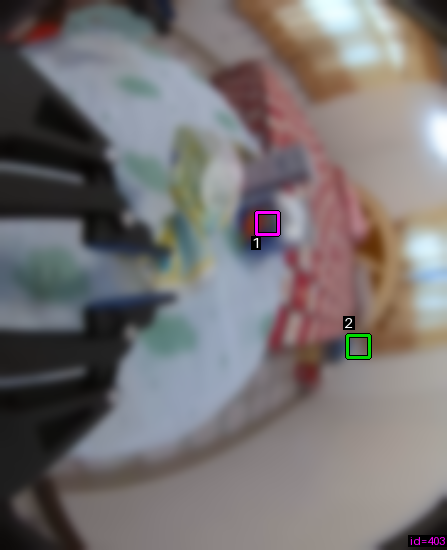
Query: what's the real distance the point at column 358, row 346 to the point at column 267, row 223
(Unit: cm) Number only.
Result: 229.2
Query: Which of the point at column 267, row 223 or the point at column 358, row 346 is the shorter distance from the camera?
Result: point at column 267, row 223
